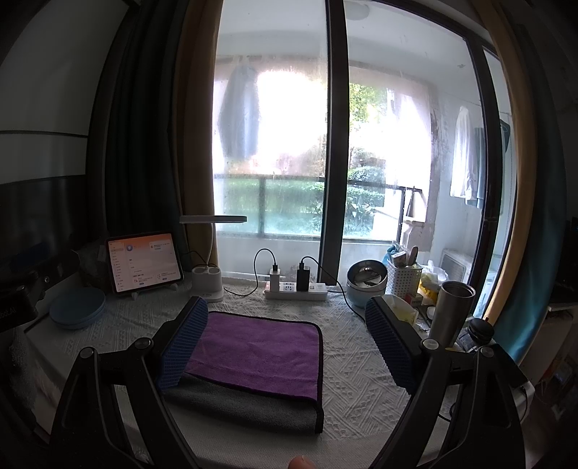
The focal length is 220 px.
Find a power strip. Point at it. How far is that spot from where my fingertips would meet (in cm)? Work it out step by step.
Where the fingertips would meet: at (288, 298), depth: about 12.9 cm
Power strip: at (288, 289), depth: about 67.0 cm
Ahead = object depth - fingertip depth = 67.0 - 12.9 = 54.1 cm
Right of the fingertips: about 0.5 cm
Down from the fingertips: about 12.4 cm
Straight-line distance = sqrt(ahead^2 + right^2 + down^2) = sqrt(54.1^2 + 0.5^2 + 12.4^2) = 55.5 cm
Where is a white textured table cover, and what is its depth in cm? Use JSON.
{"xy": [364, 404], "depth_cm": 28.2}
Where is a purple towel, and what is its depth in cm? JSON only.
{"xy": [262, 355], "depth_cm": 40.8}
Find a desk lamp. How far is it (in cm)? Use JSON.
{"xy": [207, 282], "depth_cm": 63.5}
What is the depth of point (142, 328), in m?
0.43
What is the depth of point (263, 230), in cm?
85.1
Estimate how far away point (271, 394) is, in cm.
30.1
